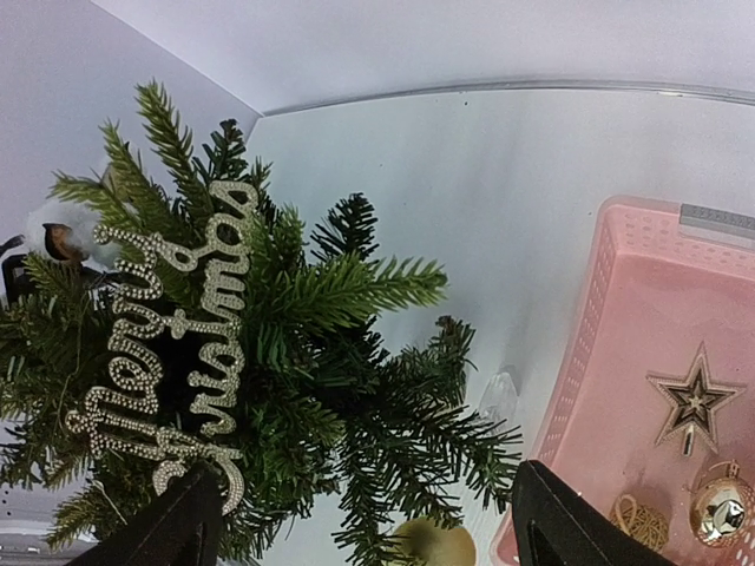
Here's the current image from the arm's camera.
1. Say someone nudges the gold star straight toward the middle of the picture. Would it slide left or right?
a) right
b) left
b
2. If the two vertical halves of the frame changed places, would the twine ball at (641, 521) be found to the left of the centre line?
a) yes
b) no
a
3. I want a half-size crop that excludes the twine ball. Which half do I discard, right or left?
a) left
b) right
b
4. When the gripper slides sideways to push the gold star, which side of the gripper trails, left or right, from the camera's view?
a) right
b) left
b
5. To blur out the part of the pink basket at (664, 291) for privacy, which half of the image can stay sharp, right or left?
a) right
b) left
b
